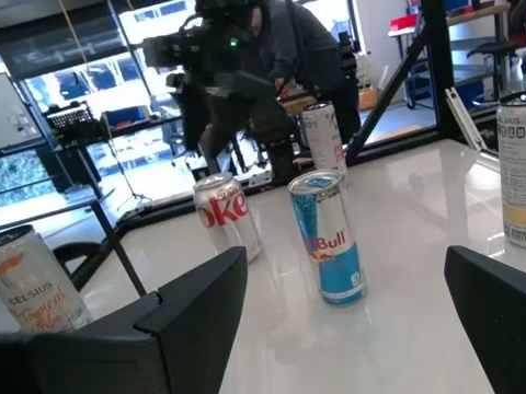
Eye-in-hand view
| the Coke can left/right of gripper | Left |
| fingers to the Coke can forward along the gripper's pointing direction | 33.0cm |
